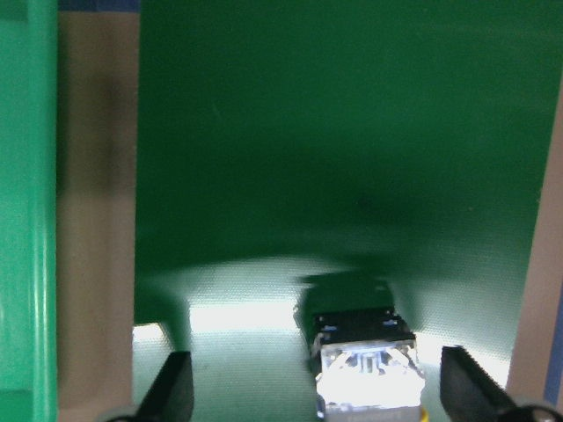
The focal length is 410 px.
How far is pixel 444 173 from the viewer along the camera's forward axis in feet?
0.50

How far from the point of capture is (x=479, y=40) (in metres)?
0.14

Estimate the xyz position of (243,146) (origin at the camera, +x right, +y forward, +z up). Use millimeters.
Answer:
(-14, 146, 23)

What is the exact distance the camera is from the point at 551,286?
0.789ft

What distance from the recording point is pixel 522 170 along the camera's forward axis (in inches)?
6.05

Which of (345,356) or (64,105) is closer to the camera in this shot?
(345,356)

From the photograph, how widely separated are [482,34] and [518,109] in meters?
0.03

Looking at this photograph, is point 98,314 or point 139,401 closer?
point 139,401

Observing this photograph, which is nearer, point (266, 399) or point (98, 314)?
point (266, 399)

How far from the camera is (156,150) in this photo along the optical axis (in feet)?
0.47

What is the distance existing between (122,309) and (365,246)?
0.472 feet

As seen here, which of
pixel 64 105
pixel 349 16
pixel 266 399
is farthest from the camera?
pixel 64 105

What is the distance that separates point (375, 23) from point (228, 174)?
74 mm

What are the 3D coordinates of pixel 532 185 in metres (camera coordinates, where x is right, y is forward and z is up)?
(0.095, 0.155, 0.010)

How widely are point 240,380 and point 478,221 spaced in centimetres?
11.1

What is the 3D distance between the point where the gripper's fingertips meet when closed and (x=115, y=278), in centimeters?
12.1

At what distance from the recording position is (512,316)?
161 millimetres

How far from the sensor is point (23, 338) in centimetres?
22.1

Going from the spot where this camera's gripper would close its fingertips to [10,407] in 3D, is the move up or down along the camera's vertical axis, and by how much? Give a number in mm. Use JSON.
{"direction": "down", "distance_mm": 48}

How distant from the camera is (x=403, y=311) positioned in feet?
0.53

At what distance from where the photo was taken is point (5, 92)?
0.655 feet

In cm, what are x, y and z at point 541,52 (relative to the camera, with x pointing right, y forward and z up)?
(9.3, 14.7, 5.8)

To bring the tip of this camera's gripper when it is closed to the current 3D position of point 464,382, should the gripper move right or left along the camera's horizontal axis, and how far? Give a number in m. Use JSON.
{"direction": "right", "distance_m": 0.044}

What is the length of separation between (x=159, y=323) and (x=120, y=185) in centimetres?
9.0

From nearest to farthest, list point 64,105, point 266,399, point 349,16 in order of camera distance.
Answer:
point 349,16, point 266,399, point 64,105

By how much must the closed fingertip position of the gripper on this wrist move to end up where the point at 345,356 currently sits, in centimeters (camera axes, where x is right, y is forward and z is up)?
(1.0, -1.6, 0.7)

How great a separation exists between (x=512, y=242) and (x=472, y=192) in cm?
2.6
